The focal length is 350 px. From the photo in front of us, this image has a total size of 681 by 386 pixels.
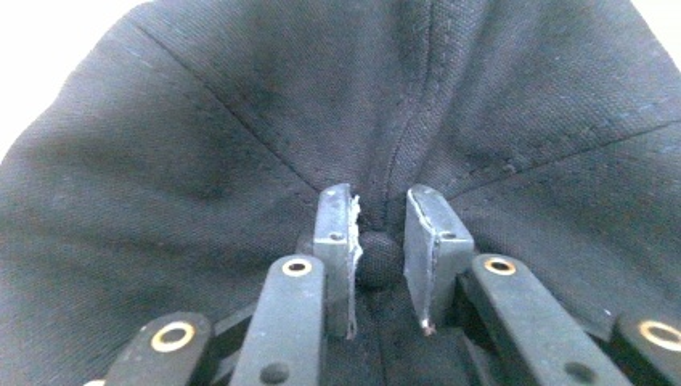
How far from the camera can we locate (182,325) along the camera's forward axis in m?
0.059

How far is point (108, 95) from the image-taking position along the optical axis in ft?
0.280

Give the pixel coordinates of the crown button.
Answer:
[378, 259]
